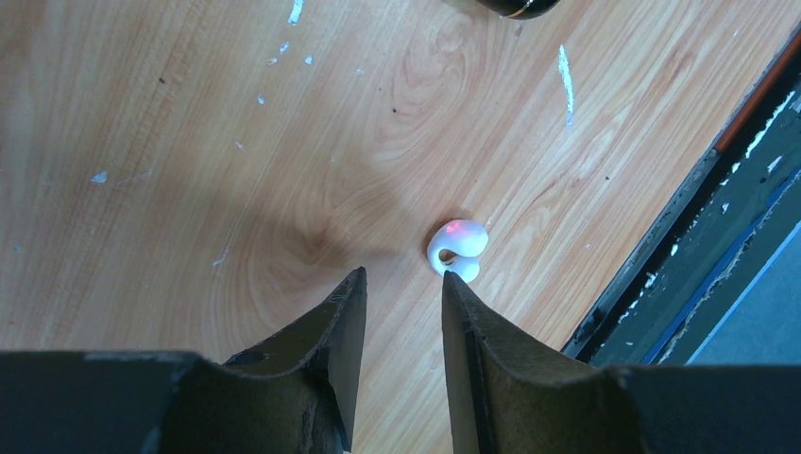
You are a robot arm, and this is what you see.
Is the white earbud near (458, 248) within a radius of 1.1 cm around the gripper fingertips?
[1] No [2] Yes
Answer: 1
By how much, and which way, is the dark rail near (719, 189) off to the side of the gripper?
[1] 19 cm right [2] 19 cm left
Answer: 1
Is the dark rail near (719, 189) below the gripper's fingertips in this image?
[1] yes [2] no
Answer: 2
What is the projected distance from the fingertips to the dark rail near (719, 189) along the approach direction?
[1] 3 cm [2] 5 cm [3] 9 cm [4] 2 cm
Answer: 3
